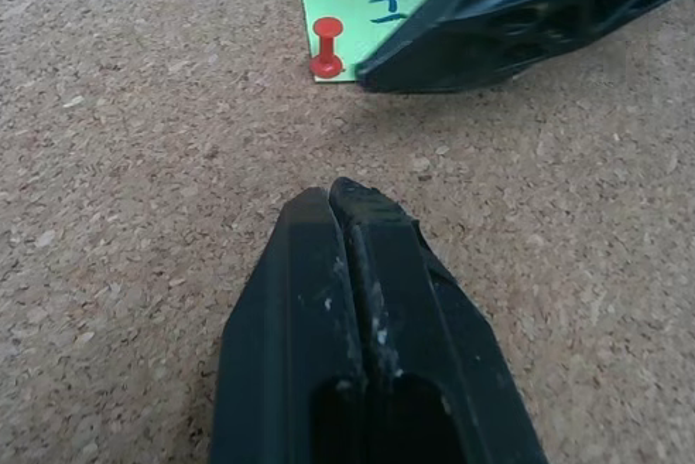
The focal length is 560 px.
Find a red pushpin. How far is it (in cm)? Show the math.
Position in the image: (325, 65)
Edges: (326, 17), (326, 78)
Size in the image = 78 - 17 = 61 px
True size ~ 1.5 cm
Distance from the camera = focal length * true size / size in the image = 560 * 1.5 / 61 = 13.8 cm
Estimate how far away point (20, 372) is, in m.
0.087
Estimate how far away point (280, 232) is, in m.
0.085
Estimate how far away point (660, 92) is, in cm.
14.0
